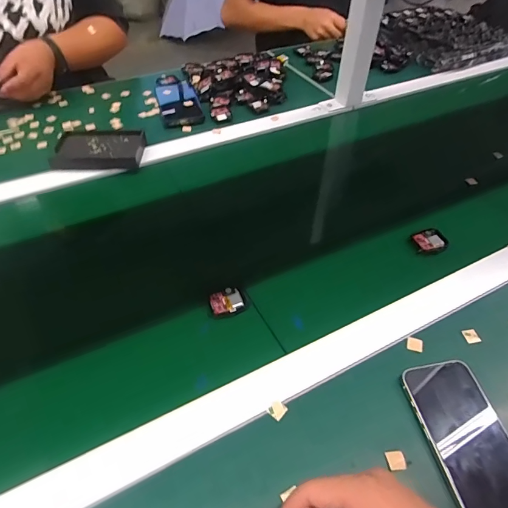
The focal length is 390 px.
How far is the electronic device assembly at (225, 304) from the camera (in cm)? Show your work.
Edge pixels: (210, 307), (244, 298)
Physical size ~ 4.0 cm
Apparent size = sqrt((244 - 210)**2 + (307 - 298)**2) = 35 px
Depth = focal length * physical size / apparent size = 390 * 4.0 / 35 = 44.6 cm
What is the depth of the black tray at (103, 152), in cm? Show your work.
Edge pixels: (54, 149), (144, 149)
Physical size ~ 14.9 cm
Apparent size = 144 - 54 = 90 px
Depth = focal length * physical size / apparent size = 390 * 14.9 / 90 = 64.6 cm
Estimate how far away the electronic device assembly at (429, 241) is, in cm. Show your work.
Edge pixels: (411, 241), (448, 241)
Physical size ~ 4.9 cm
Apparent size = 448 - 411 = 37 px
Depth = focal length * physical size / apparent size = 390 * 4.9 / 37 = 51.6 cm
